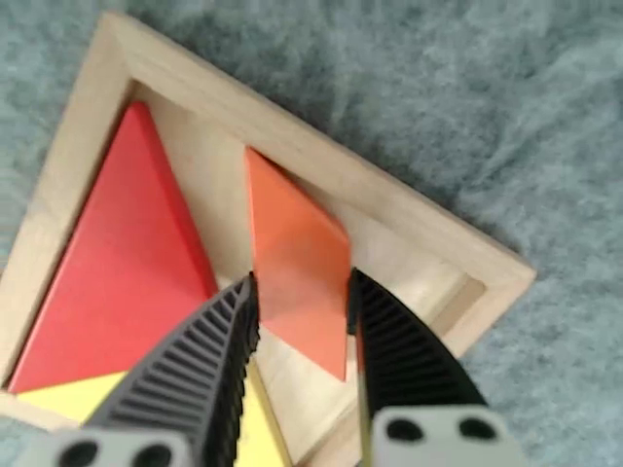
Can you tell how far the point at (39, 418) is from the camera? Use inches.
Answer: 5.3 in
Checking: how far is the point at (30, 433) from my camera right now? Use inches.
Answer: 6.1 in
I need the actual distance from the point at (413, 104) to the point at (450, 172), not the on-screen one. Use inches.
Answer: 0.8 in
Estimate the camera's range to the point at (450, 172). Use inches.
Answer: 4.5 in
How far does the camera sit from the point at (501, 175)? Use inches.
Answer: 4.5 in
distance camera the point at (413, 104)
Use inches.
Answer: 4.2 in
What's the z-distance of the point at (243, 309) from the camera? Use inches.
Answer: 4.2 in
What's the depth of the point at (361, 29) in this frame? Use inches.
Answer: 3.9 in
